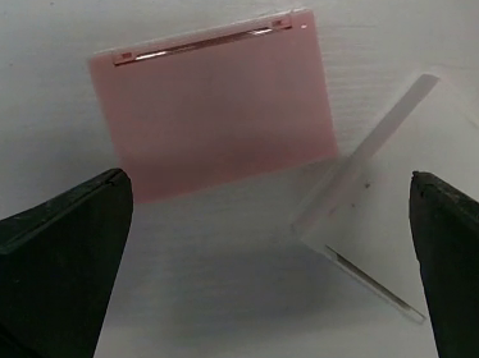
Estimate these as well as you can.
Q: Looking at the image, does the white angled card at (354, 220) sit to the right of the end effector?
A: Yes.
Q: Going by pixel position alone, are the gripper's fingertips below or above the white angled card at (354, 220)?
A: Above.
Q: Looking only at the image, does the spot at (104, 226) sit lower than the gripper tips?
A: Yes.
